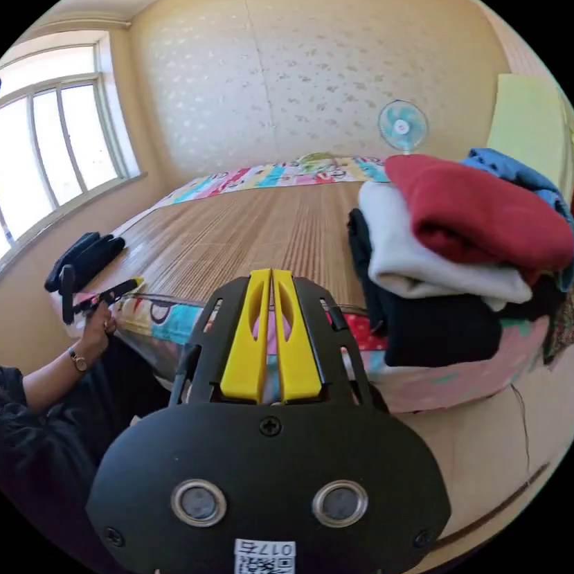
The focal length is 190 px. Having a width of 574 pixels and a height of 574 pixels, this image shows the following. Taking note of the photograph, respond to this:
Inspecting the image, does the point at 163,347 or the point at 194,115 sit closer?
the point at 163,347

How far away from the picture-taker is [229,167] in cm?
152.2

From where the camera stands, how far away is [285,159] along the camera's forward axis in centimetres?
143.6

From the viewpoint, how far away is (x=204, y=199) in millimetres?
962

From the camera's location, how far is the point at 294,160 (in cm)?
143.5

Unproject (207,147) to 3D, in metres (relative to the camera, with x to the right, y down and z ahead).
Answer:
(-0.713, -1.289, 1.401)

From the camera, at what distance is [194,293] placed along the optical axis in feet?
1.27

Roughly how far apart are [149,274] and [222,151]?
5.041 feet

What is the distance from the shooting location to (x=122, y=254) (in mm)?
625

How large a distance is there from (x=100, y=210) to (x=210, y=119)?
4.097 ft

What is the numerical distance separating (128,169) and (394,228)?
2.29 meters

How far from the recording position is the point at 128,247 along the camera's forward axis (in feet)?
2.19

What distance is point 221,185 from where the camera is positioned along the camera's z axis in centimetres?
116.2

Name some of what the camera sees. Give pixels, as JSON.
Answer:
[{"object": "blue jeans", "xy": [527, 180]}]

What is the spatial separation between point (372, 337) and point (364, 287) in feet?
0.28

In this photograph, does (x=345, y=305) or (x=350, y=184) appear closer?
(x=345, y=305)

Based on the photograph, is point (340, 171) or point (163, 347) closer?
point (163, 347)

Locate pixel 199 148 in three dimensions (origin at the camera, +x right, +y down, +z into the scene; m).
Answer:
(-0.806, -1.302, 1.412)
